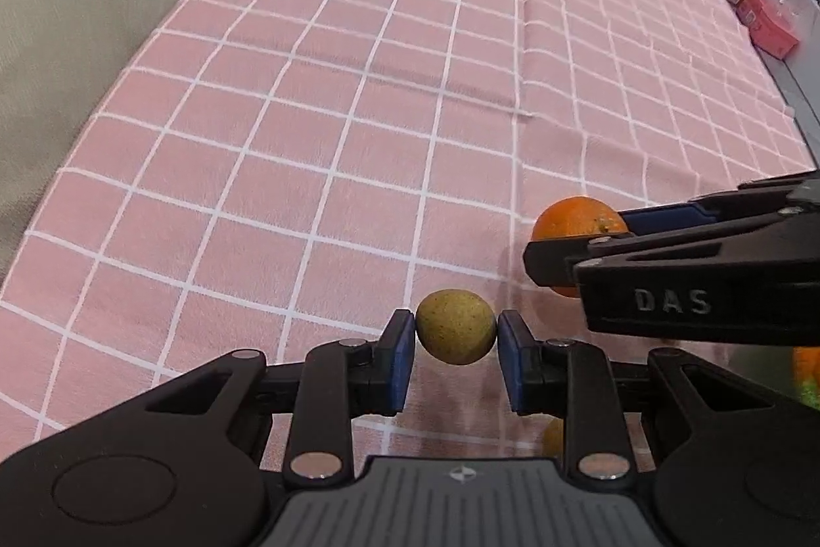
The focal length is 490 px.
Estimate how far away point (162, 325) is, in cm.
17.0
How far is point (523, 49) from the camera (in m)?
0.348
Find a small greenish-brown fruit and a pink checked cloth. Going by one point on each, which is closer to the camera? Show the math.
Small greenish-brown fruit: at (453, 320), depth ≈ 14.4 cm
Pink checked cloth: at (446, 41), depth ≈ 32.6 cm
Compare the depths: 14.4 < 32.6
Closer: small greenish-brown fruit
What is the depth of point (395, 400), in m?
0.101
